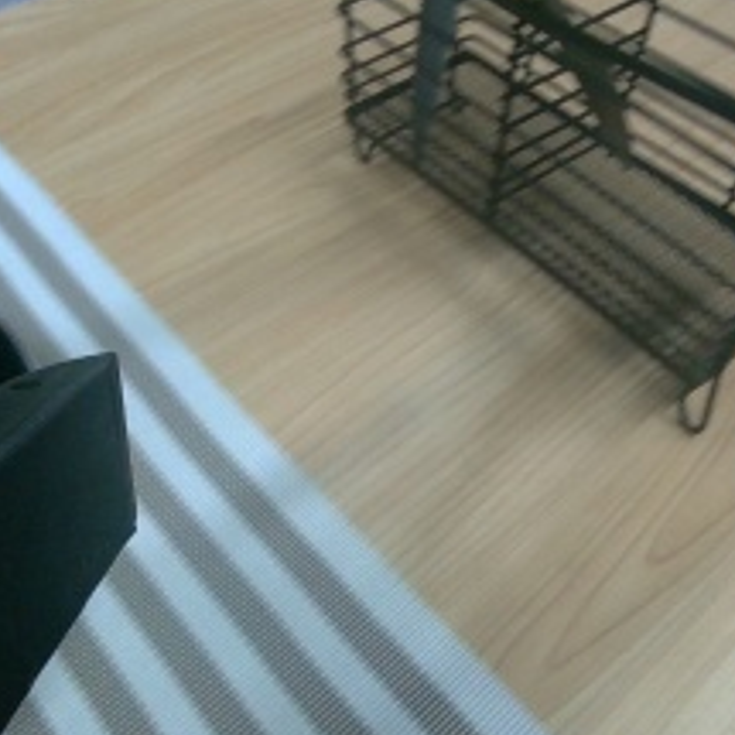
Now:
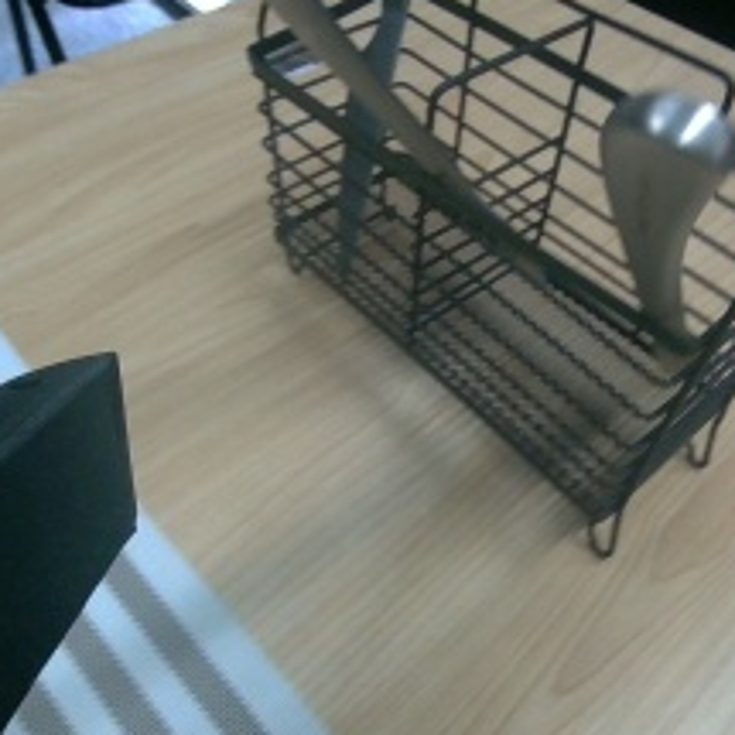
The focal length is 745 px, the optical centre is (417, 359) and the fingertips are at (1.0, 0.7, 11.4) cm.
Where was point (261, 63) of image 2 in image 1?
out of view
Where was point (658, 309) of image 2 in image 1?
out of view
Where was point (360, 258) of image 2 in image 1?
[435, 145]
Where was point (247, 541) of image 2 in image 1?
[326, 414]
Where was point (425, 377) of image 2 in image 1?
[507, 256]
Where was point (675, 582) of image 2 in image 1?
out of view
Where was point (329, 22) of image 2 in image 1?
out of view
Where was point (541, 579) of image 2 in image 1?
[630, 453]
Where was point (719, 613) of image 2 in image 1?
out of view
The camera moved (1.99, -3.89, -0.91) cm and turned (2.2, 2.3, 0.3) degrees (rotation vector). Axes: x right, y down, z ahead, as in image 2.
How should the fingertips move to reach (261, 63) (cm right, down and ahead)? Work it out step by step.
Same point in image 1: out of view, so can't triangulate
Depth ≈ 27.3 cm
Right of the camera = (x − centre x) × depth / focal length = (261 − 417) × 27.3 / 745 = -5.7 cm
Down from the camera = (y − centre y) × depth / focal length = (63 − 359) × 27.3 / 745 = -10.8 cm
Offset = (right, down, depth) − fingertips = (-5.7, -10.8, 27.3) − (1.0, 0.7, 11.4) = (-6.7, -11.5, 15.9) cm
Between the fingers? no
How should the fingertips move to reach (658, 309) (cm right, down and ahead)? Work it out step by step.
Same point in image 1: out of view, so can't triangulate
Depth ≈ 18.3 cm
Right of the camera = (x − centre x) × depth / focal length = (658 − 417) × 18.3 / 745 = 5.9 cm
Down from the camera = (y − centre y) × depth / focal length = (309 − 359) × 18.3 / 745 = -1.2 cm
Offset = (right, down, depth) − fingertips = (5.9, -1.2, 18.3) − (1.0, 0.7, 11.4) = (4.9, -1.9, 6.9) cm
Between the fingers? no
